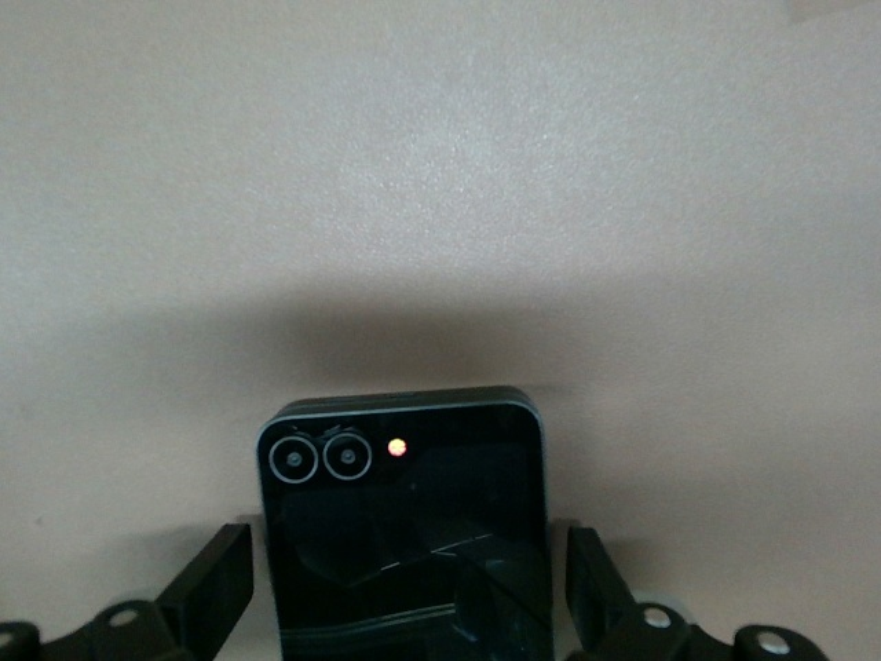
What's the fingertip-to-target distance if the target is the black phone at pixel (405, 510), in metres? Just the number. 0.039
